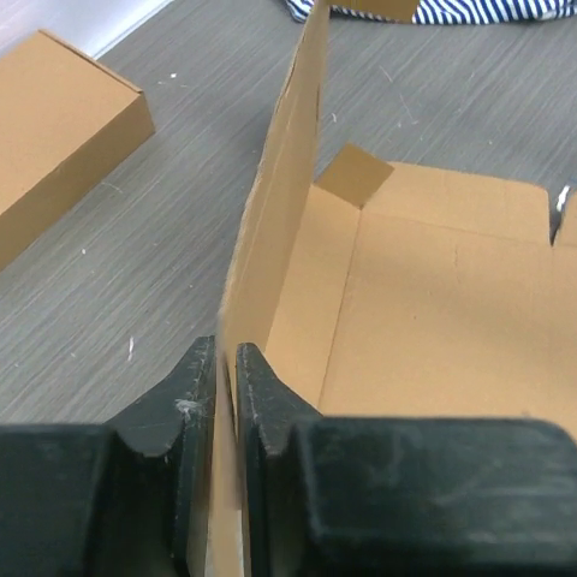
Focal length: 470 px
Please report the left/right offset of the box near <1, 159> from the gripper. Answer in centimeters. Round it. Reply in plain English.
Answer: That's 23 centimetres left.
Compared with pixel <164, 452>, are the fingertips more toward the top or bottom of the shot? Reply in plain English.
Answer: The fingertips are nearer the top of the shot than pixel <164, 452>.
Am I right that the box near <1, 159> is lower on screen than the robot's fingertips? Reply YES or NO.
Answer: NO.
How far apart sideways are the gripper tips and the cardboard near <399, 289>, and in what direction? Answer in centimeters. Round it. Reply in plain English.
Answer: Looks like 16 centimetres right.
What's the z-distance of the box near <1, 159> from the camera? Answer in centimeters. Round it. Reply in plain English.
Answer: Depth: 48 centimetres.
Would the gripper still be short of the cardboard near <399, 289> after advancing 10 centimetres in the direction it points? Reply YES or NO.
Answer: YES.
